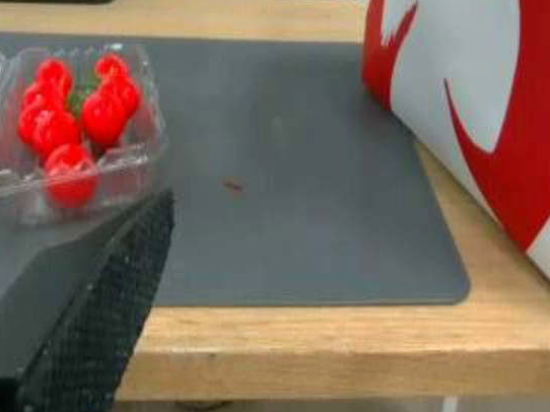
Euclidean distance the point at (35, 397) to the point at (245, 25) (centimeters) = 62
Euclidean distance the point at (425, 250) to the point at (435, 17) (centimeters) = 12
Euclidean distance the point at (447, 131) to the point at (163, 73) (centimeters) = 30
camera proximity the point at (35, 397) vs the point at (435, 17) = point at (35, 397)
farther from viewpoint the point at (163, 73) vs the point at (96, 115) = point at (163, 73)
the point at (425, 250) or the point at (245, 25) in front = point at (425, 250)
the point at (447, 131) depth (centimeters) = 32
